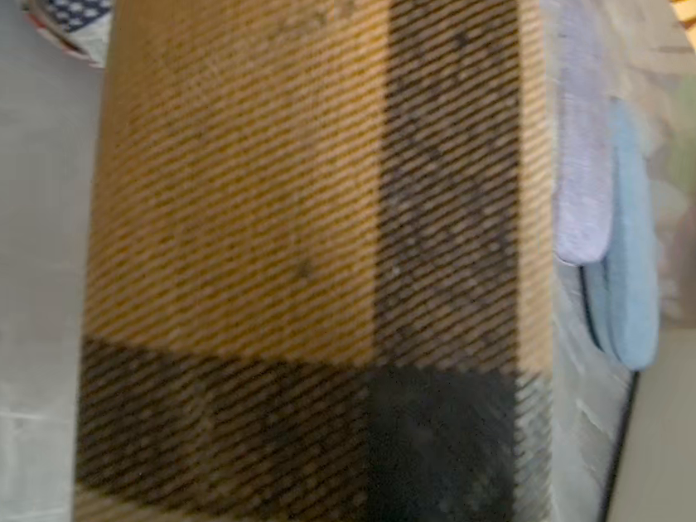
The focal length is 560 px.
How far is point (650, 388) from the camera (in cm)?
36.6
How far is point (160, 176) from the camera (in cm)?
6.6
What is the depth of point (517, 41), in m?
0.072
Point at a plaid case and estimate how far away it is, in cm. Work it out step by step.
Position in the image: (315, 244)
Edge pixels: (90, 224), (552, 228)
Size in pixels = sqrt((552 - 90)**2 + (228 - 224)**2) = 462 px
True size ~ 5.7 cm
Distance from the camera = focal length * true size / size in pixels = 560 * 5.7 / 462 = 6.9 cm
